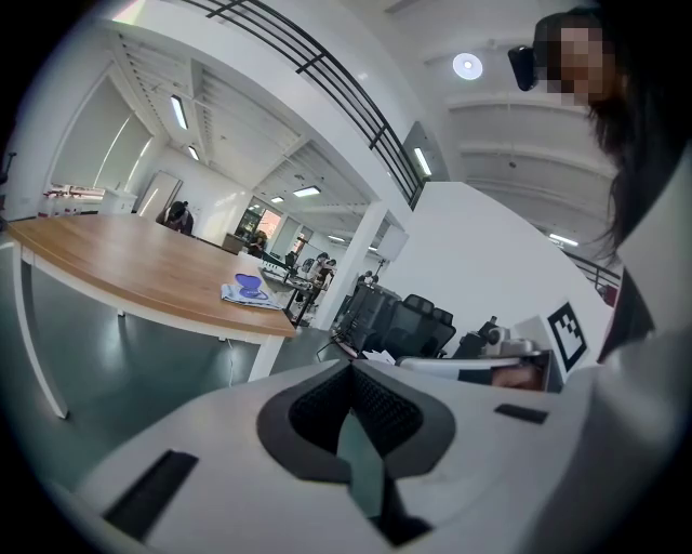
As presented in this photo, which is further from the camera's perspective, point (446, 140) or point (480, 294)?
point (446, 140)

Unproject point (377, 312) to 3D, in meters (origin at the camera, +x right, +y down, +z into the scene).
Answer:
(0.405, 0.486, 2.221)

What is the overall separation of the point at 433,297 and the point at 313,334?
6.662 feet

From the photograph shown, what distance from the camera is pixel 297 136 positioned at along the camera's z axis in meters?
2.049

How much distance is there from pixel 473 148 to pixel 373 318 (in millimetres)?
5507

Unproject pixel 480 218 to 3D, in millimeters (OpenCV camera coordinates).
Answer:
(2361, -1065, 2362)

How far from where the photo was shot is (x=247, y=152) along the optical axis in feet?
9.461

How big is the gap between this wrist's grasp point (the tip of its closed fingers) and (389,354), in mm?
1710

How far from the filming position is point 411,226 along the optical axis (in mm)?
3166

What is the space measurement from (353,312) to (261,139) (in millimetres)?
3592

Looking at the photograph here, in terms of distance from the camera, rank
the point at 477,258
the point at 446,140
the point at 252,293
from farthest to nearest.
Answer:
the point at 446,140, the point at 477,258, the point at 252,293

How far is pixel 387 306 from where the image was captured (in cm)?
227.1

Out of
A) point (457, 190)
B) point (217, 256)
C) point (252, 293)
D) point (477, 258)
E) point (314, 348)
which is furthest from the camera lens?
point (457, 190)

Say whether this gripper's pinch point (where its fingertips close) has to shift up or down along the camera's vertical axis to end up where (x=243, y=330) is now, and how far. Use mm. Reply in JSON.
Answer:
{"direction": "down", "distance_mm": 96}

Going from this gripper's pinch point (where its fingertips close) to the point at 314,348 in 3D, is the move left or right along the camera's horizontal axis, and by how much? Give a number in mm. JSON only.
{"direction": "left", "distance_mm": 448}

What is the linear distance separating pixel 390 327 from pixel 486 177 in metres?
6.007

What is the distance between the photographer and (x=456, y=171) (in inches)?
154.31

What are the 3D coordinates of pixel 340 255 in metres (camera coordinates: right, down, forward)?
(-0.345, -0.846, 6.362)

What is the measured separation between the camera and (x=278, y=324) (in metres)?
0.500

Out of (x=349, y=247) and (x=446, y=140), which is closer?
(x=349, y=247)

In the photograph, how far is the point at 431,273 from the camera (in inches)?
105.20

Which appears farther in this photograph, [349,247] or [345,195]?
[345,195]

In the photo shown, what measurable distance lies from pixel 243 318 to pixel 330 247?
6138mm

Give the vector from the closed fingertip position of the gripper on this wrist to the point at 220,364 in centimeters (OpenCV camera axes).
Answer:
(-96.3, 59.2, 83.0)

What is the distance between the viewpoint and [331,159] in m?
2.404

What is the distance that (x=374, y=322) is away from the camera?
2230 mm

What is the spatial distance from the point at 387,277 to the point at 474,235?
1767mm
